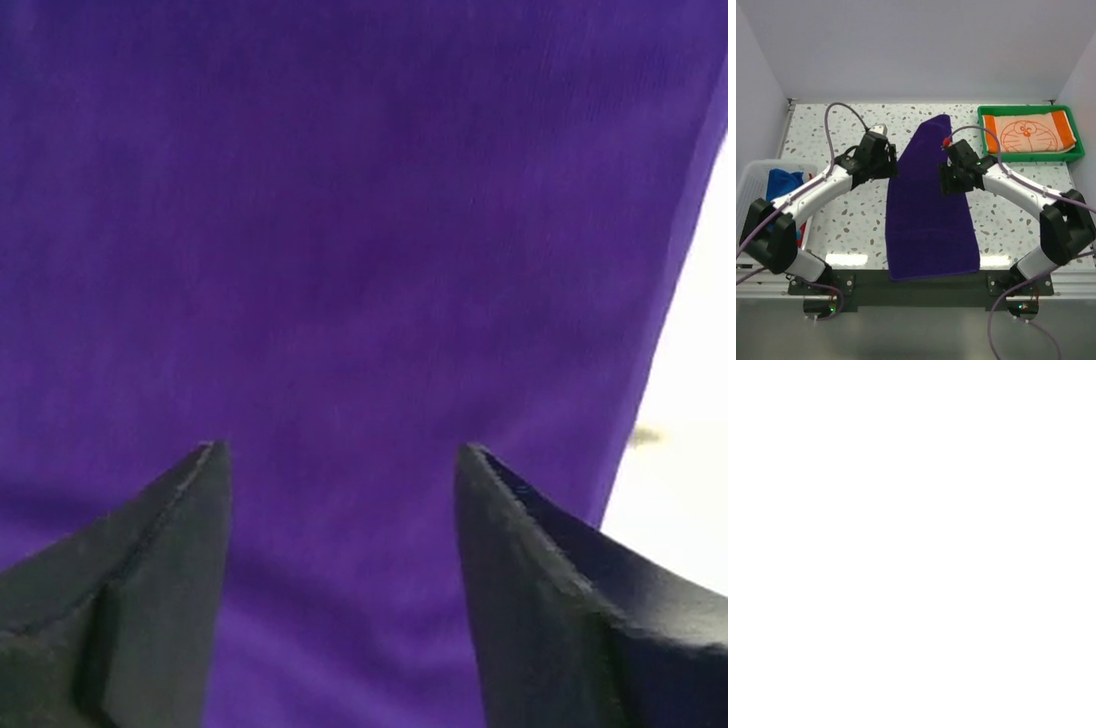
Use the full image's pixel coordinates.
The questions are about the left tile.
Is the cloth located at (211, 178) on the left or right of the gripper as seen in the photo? Left.
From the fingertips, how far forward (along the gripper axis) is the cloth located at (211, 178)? 9.6 cm.
